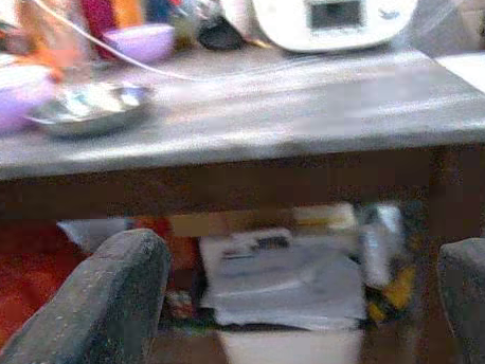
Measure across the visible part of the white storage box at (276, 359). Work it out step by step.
True span ~ 29.0 cm
Edges: (228, 360), (358, 359)
Span in the image = sqrt((358 - 228)**2 + (360 - 359)**2) = 130 px
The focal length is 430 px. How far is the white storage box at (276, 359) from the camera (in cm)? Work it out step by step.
Distance = focal length * true span / span in the image = 430 * 29.0 / 130 = 95.9 cm
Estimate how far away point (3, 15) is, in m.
0.94
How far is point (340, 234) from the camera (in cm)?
103.1
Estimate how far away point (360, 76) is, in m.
0.61
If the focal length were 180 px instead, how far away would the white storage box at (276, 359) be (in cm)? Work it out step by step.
Distance = focal length * true span / span in the image = 180 * 29.0 / 130 = 40.2 cm
